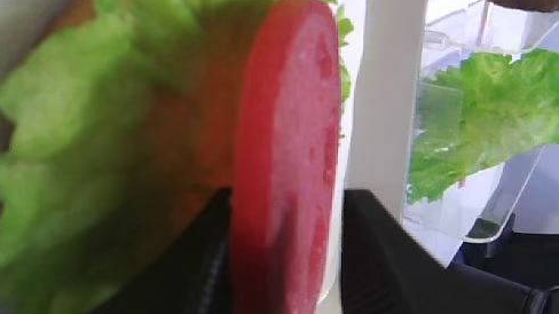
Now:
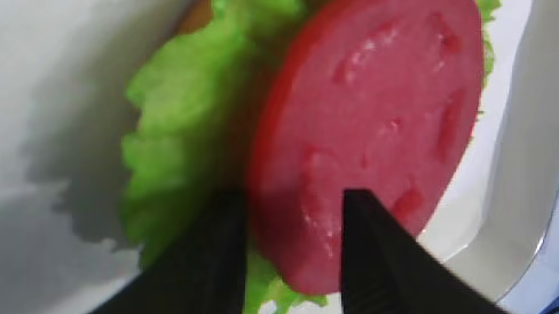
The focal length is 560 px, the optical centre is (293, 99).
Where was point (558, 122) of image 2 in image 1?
[396, 151]
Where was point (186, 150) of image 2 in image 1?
[65, 178]
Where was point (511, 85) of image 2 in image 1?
[353, 121]
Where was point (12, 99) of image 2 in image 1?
out of view
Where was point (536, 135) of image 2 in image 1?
[379, 167]
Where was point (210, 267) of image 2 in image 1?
on the gripper
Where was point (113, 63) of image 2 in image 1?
out of view
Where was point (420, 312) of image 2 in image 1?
on the gripper
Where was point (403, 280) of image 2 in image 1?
on the gripper
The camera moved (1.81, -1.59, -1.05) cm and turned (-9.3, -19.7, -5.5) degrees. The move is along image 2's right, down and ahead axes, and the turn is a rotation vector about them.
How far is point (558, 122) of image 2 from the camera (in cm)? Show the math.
In image 1: (396, 151)
Lens distortion: small
Without the rotation = (396, 151) rotated by (9.3, 19.7, 5.5) degrees = (615, 81)
Parallax in x = 615 - 558 = 57 px
Pixels from centre = 615 - 293 = 322 px
Depth = (focal length * move right - pixels from centre * move ahead) / parallax = (560 * 1.81 - 322 * (-1.05)) / 57 = (1013.6 - (-338.1)) / 57 = 1351.7 / 57 = 23.7 cm
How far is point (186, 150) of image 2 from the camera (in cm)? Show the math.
In image 1: (65, 178)
Lens distortion: small
Without the rotation = (65, 178) rotated by (9.3, 19.7, 5.5) degrees = (268, 72)
Parallax in x = 268 - 186 = 82 px
Pixels from centre = 268 - 293 = -25 px
Depth = (focal length * move right - pixels from centre * move ahead) / parallax = (560 * 1.81 - (-25) * (-1.05)) / 82 = (1013.6 - 26.25) / 82 = 987.35 / 82 = 12.0 cm
